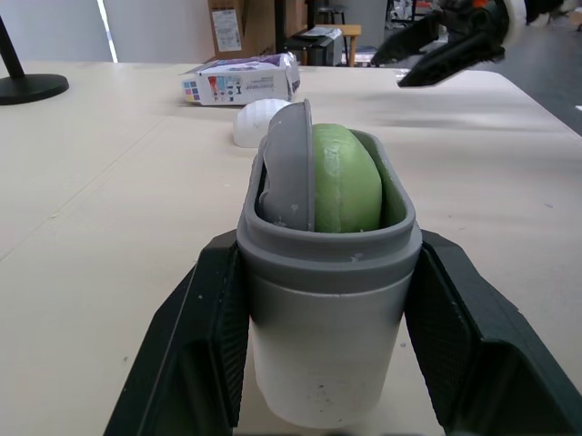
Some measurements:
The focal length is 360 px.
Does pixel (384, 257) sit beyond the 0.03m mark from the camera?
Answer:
Yep
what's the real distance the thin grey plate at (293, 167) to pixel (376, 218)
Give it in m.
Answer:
Around 0.023m.
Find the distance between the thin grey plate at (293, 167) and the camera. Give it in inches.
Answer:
It's roughly 3.0in from the lens.
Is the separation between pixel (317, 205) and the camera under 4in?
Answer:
Yep
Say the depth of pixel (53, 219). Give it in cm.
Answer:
It's about 23.1cm away.
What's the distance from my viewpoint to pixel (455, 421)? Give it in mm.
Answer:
About 68mm from the camera.
